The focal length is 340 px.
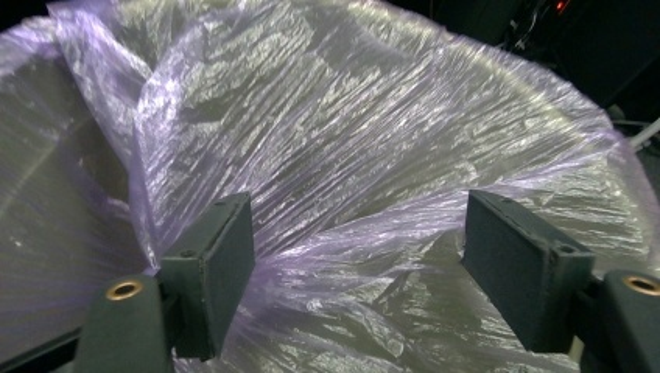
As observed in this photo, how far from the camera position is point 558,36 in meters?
1.669

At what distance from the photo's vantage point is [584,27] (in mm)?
1509

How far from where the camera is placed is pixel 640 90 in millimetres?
1482

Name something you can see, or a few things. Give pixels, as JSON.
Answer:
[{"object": "crinkled bag film", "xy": [335, 132]}]

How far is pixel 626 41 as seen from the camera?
130.7 centimetres

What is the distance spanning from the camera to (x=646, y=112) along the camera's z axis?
152.3cm

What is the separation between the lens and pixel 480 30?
1417 mm

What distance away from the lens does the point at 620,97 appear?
4.690 ft
